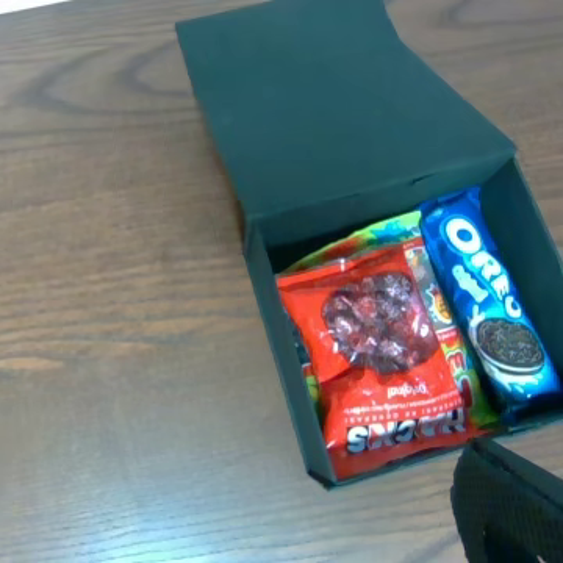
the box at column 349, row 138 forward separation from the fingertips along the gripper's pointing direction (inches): 12.9
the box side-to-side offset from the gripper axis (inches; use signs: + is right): 4.0
